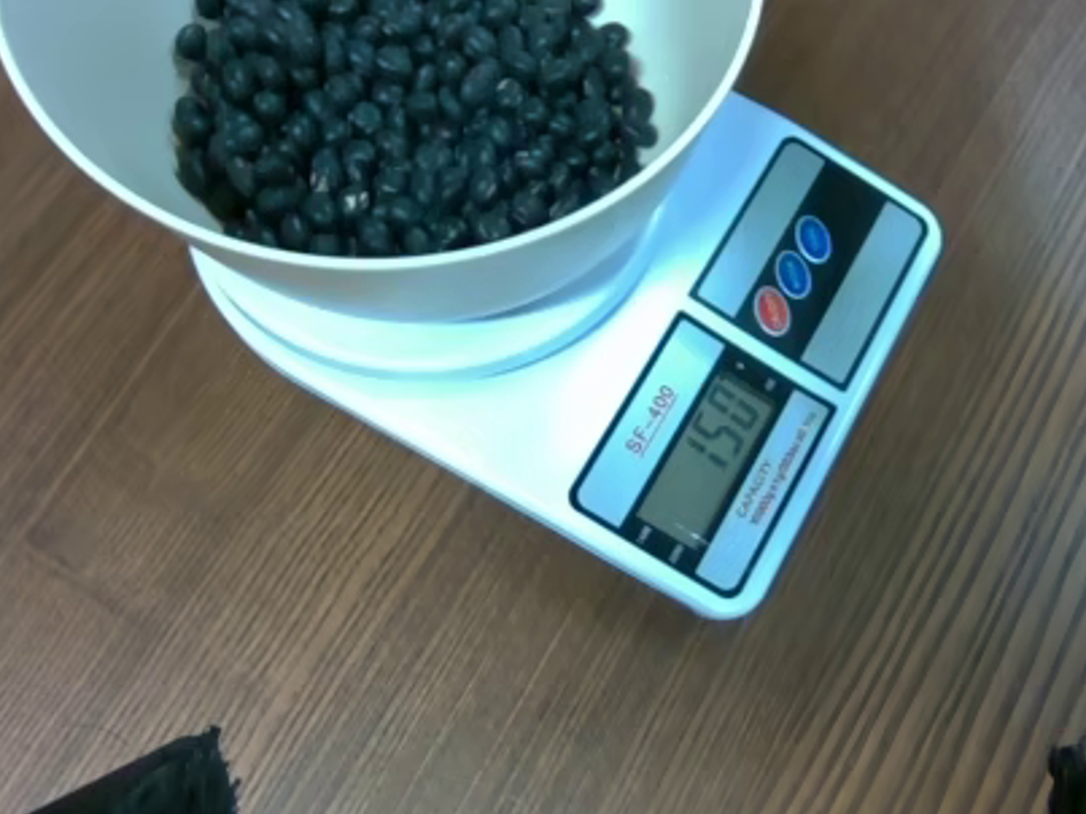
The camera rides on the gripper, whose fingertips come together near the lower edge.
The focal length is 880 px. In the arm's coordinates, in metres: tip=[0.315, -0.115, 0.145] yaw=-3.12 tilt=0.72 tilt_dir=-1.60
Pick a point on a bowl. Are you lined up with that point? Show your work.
Bowl: at (84, 47)
Going straight down, the gripper lands at: (629, 745)
Error right in the picture ≈ -0.128 m
Error up in the picture ≈ 0.153 m
Picture right, in the arm's axes = (cos(yaw), sin(yaw)) = (cos(-3.12), sin(-3.12)) = (-1.000, -0.022)
Picture up, in the arm's axes = (-sin(yaw), cos(yaw)) = (0.022, -1.000)
Move = error right · picture right + error up · picture up = -0.128 · (-1.000, -0.022) + 0.153 · (0.022, -1.000) = (0.131, -0.150) m
Goal = tip + move = (0.315, -0.115) + (0.131, -0.150) = (0.446, -0.265) m
Distance to move = √(0.131² + (-0.150)²) = 0.199 m
Lined up (within 0.02 m)? 0.199 ≥ 0.02, so no
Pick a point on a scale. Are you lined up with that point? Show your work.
Scale: at (642, 402)
Going straight down, the gripper lands at: (629, 745)
Error right in the picture ≈ 0.002 m
Error up in the picture ≈ 0.096 m
Picture right, in the arm's axes = (cos(yaw), sin(yaw)) = (cos(-3.12), sin(-3.12)) = (-1.000, -0.022)
Picture up, in the arm's axes = (-sin(yaw), cos(yaw)) = (0.022, -1.000)
Move = error right · picture right + error up · picture up = 0.002 · (-1.000, -0.022) + 0.096 · (0.022, -1.000) = (0.000, -0.096) m
Goal = tip + move = (0.315, -0.115) + (0.000, -0.096) = (0.315, -0.211) m
Distance to move = √(0.000² + (-0.096)²) = 0.096 m
Lined up (within 0.02 m)? 0.096 ≥ 0.02, so no
